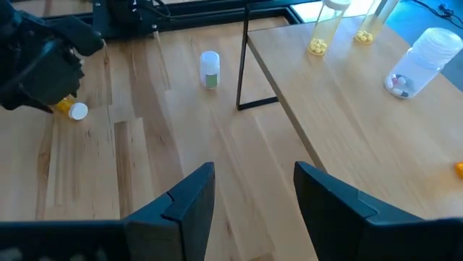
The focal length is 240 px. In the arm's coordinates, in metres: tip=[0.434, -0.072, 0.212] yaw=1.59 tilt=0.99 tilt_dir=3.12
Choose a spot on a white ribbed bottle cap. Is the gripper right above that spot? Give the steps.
White ribbed bottle cap: at (438, 46)
Where the gripper would land: (234, 251)
Gap right in the picture ≈ 0.164 m
Gap up in the picture ≈ 0.128 m
Picture right, in the arm's axes = (cos(yaw), sin(yaw)) = (cos(1.59), sin(1.59)) = (-0.019, 1.000)
Picture up, in the arm's axes = (-sin(yaw), cos(yaw)) = (-1.000, -0.019)
Move = gap right * picture right + gap up * picture up = 0.164 * (-0.019, 1.000) + 0.128 * (-1.000, -0.019) = (-0.131, 0.162) m
Goal = tip + move = (0.434, -0.072) + (-0.131, 0.162) = (0.303, 0.090) m
Length of the move = sqrt((-0.131)^2 + 0.162^2) = 0.208 m
Lined up (within 0.02 m)? 0.208 >= 0.02, so no
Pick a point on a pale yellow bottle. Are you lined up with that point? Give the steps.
Pale yellow bottle: at (73, 109)
Where the gripper would land: (234, 251)
Gap right in the picture ≈ -0.252 m
Gap up in the picture ≈ 0.188 m
Picture right, in the arm's axes = (cos(yaw), sin(yaw)) = (cos(1.59), sin(1.59)) = (-0.019, 1.000)
Picture up, in the arm's axes = (-sin(yaw), cos(yaw)) = (-1.000, -0.019)
Move = gap right * picture right + gap up * picture up = -0.252 * (-0.019, 1.000) + 0.188 * (-1.000, -0.019) = (-0.183, -0.256) m
Goal = tip + move = (0.434, -0.072) + (-0.183, -0.256) = (0.251, -0.328) m
Length of the move = sqrt((-0.183)^2 + (-0.256)^2) = 0.315 m
Lined up (within 0.02 m)? 0.315 >= 0.02, so no
